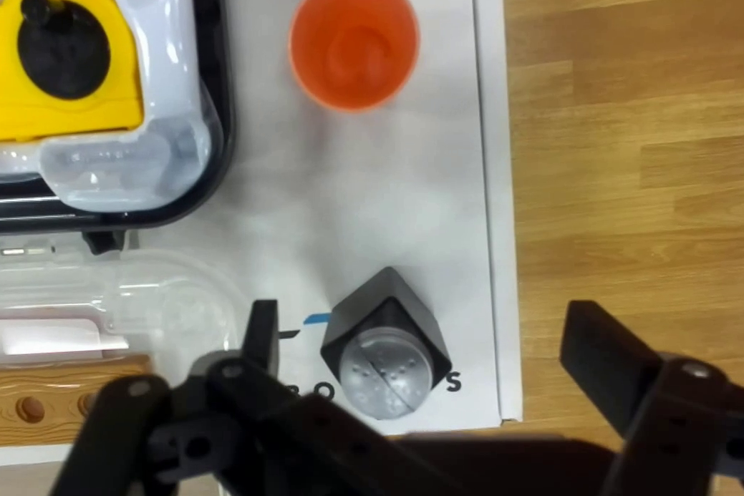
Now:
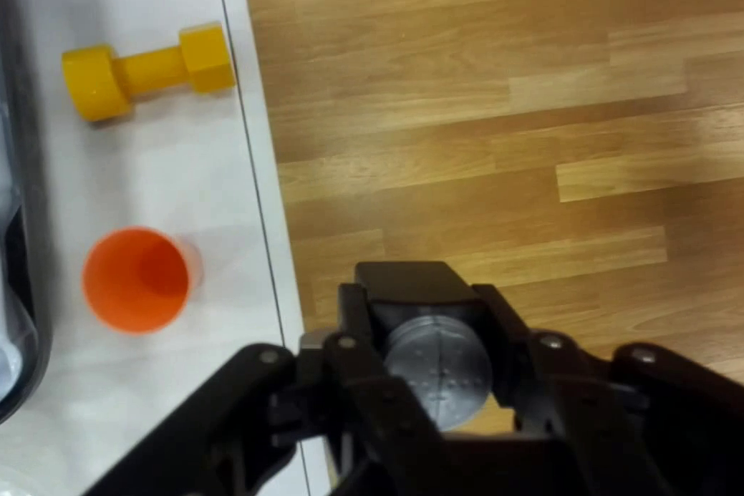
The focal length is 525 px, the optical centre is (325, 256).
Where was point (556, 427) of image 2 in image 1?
on the gripper
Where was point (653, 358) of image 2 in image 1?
on the gripper
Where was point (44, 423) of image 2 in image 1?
[217, 234]
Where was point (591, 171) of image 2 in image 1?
out of view
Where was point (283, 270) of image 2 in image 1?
[493, 73]
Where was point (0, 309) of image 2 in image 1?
[192, 80]
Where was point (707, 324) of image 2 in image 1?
out of view
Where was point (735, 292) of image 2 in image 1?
out of view
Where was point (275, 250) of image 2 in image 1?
[486, 48]
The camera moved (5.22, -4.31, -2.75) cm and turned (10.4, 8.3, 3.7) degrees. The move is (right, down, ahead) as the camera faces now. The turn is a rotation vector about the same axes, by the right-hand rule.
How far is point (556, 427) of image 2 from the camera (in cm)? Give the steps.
In image 1: it moves with the camera, so can't triangulate
Depth by eye ≈ 9.7 cm
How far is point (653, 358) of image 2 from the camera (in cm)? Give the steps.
In image 1: it moves with the camera, so can't triangulate
Depth by eye ≈ 11.8 cm
